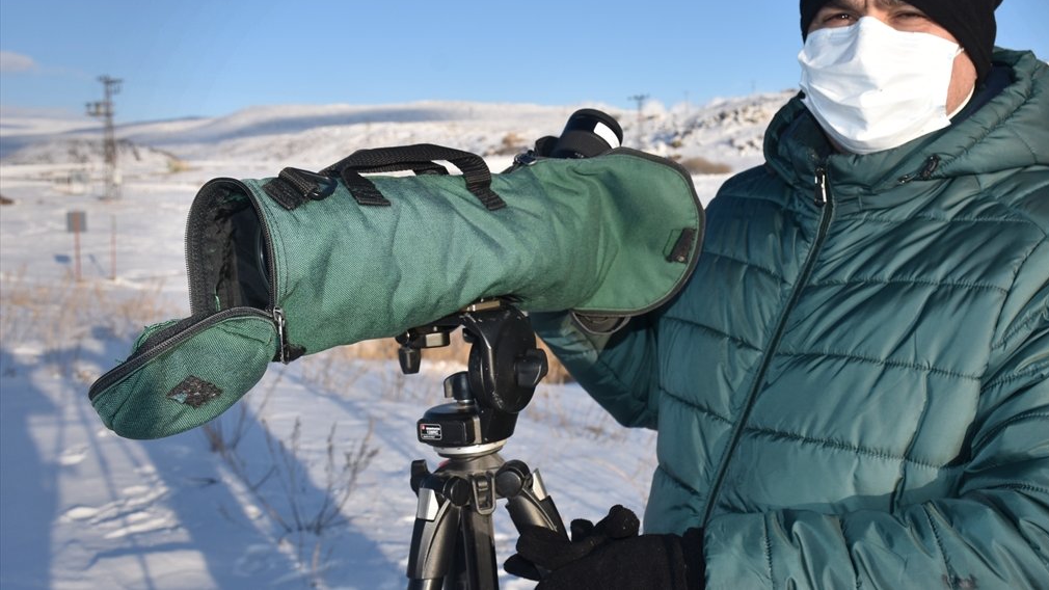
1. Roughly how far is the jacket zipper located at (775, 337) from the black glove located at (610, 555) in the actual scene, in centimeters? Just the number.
30.3
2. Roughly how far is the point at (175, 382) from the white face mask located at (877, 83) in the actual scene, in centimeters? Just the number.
74.6
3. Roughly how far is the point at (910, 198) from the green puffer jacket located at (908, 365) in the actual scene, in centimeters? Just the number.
18.2
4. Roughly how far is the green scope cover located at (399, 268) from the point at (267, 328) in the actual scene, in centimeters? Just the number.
13.3
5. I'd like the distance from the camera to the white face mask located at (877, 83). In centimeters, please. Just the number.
142.4
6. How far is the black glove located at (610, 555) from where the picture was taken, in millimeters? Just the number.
1145
